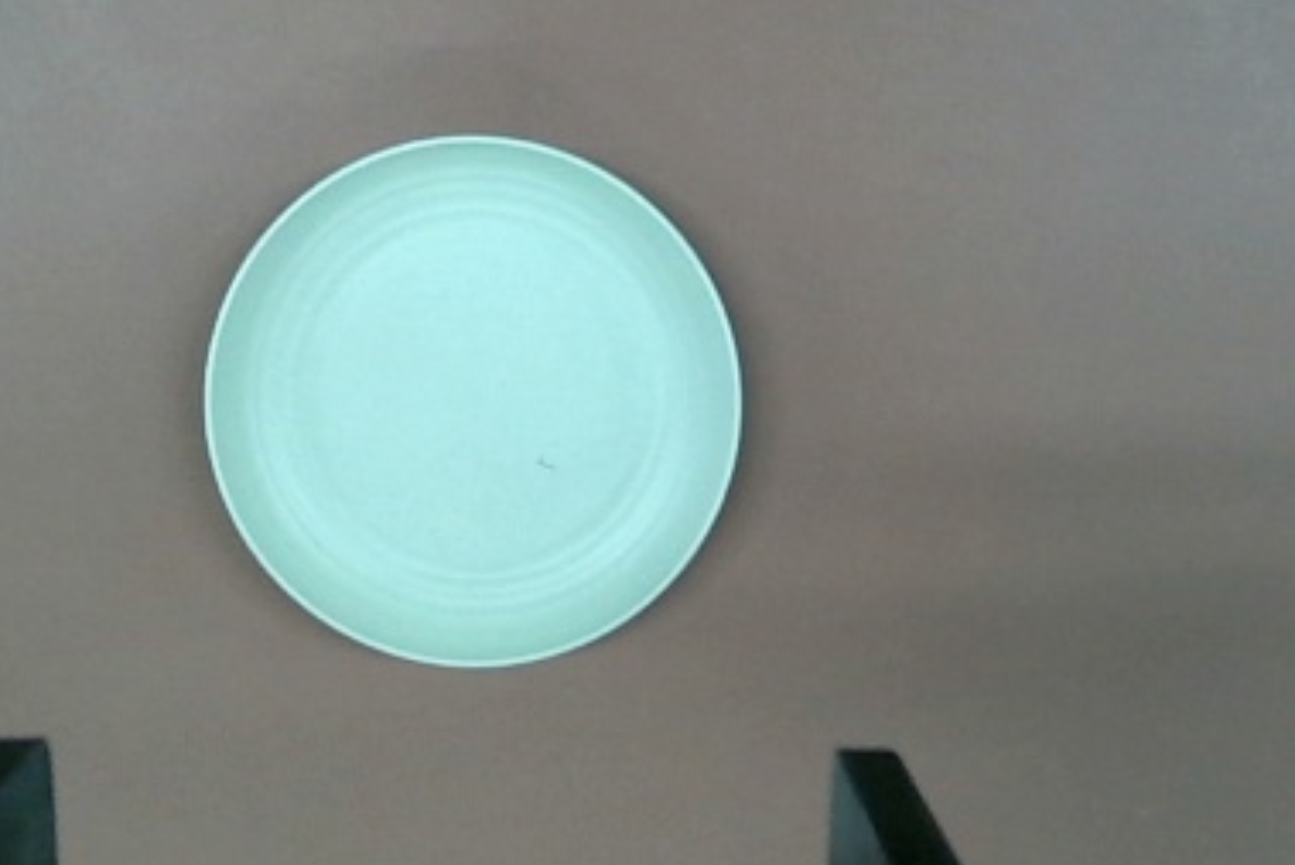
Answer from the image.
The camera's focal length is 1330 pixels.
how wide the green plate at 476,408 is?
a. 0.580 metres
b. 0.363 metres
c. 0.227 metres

c.

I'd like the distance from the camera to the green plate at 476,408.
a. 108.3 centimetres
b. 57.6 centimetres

b.

